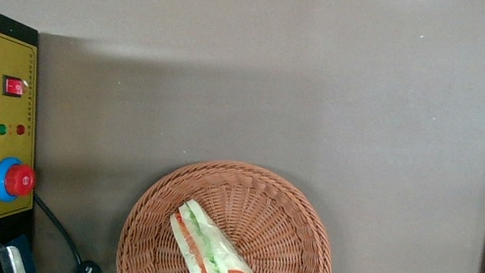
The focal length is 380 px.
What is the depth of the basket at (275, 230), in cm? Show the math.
Actual size ≈ 29.2 cm
Edge pixels: (117, 264), (330, 264)
Apparent size = 330 - 117 = 213 px
Distance from the camera = focal length × actual size / apparent size = 380 × 29.2 / 213 = 52.1 cm
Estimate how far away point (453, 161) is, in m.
0.56
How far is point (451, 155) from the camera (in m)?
0.56
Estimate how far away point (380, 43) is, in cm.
55.0
